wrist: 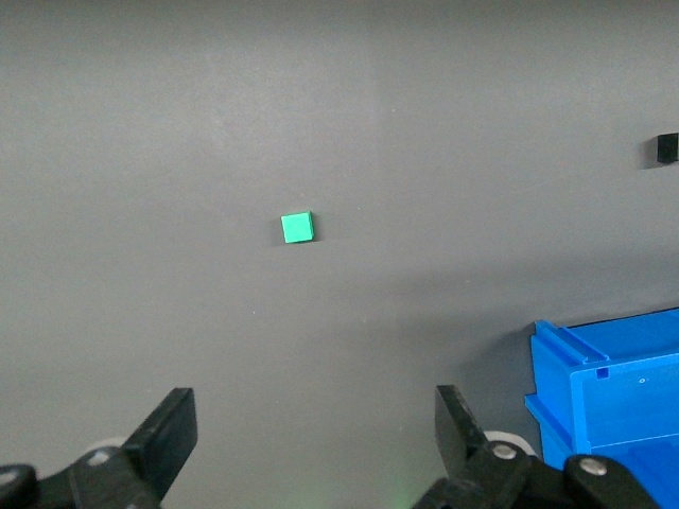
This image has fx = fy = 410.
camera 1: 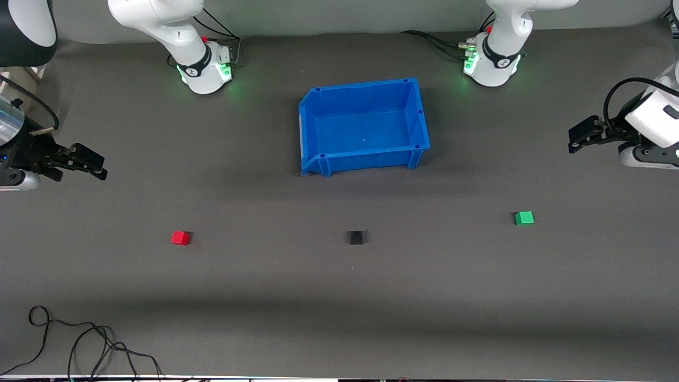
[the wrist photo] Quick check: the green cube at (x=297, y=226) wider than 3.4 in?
no

